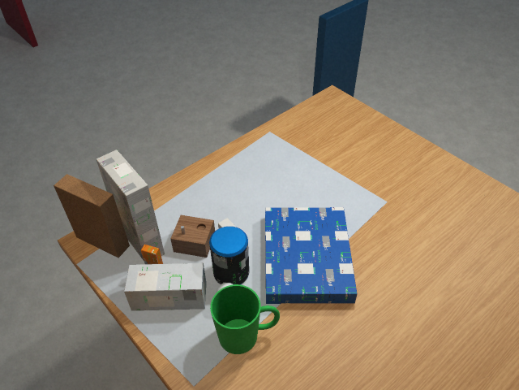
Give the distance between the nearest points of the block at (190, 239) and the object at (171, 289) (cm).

6.3 cm.

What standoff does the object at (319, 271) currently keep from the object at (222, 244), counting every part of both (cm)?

3.3 cm.

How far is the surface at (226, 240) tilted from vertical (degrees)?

90 degrees.

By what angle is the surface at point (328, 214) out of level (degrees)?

0 degrees.

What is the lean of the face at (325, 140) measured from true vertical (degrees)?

90 degrees.

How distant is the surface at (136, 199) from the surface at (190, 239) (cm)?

16.7 cm.

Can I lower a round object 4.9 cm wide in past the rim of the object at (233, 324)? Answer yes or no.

Yes.

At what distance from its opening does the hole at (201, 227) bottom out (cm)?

0.6 cm.

